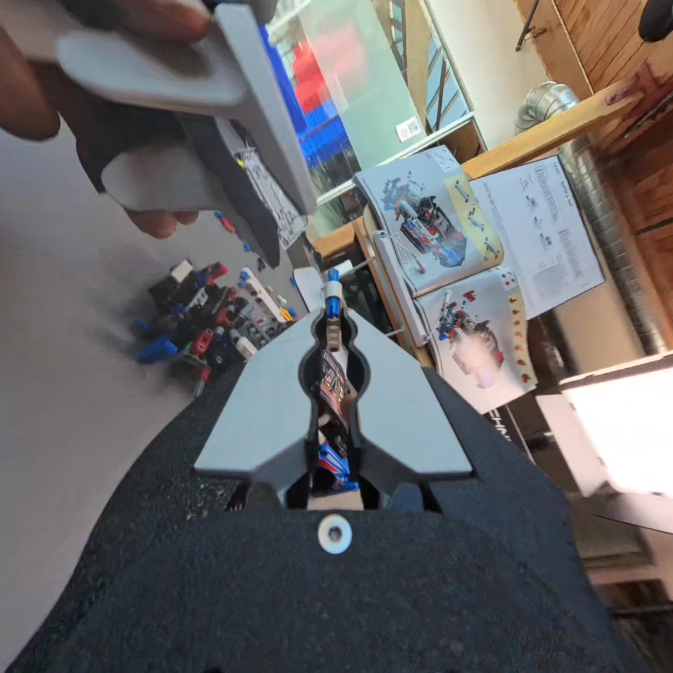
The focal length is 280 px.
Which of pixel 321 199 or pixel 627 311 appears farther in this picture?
pixel 321 199

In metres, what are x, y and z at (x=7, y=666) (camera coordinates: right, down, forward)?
(-0.110, 0.110, 0.094)

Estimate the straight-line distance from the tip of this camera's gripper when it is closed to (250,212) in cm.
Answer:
6.5

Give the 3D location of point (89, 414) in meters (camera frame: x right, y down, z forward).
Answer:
(-0.124, 0.039, 0.142)

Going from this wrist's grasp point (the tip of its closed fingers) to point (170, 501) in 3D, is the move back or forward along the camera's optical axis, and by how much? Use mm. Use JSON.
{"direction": "back", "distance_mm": 95}

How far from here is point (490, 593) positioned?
4.3cm

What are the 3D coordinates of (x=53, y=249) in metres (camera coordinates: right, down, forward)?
(-0.156, -0.048, 0.156)

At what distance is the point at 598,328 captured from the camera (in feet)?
9.660

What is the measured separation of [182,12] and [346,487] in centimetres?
33.0

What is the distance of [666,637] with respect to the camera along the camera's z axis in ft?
11.912

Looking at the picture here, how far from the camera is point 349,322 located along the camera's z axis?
0.120 m

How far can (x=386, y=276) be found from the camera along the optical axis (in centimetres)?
49.9

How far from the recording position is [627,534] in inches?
143.43

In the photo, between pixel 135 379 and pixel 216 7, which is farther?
pixel 135 379

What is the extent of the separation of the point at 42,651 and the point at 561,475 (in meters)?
0.719

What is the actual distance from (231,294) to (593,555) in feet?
19.052

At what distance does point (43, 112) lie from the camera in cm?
10.2

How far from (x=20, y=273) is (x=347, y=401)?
9.49 inches

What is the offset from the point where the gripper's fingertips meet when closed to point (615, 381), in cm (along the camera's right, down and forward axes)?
(43.2, 8.4, 28.5)

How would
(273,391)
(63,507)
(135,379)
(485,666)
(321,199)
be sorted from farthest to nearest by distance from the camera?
(321,199) > (135,379) > (63,507) > (273,391) > (485,666)

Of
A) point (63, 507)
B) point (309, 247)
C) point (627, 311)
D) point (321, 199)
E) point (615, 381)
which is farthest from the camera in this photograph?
point (321, 199)

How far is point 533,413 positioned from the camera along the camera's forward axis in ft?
2.051

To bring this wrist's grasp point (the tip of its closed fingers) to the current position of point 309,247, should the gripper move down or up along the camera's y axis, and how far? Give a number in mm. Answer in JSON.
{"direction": "up", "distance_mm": 195}

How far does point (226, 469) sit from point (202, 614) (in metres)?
0.026

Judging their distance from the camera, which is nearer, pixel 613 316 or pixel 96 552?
pixel 96 552

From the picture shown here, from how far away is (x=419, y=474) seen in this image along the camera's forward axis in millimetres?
63

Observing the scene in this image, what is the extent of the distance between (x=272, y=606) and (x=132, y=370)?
6.82 inches
